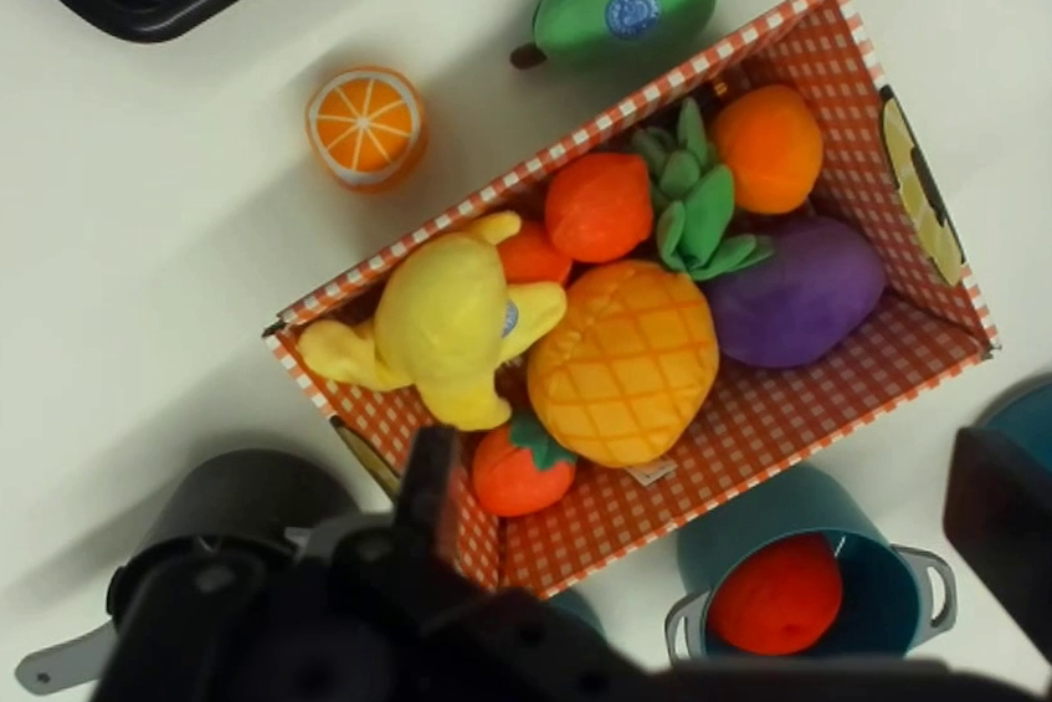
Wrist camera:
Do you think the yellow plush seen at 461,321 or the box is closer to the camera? the yellow plush
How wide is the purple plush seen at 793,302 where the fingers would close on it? 5.0 cm
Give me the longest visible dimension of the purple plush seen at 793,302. 8.2 cm
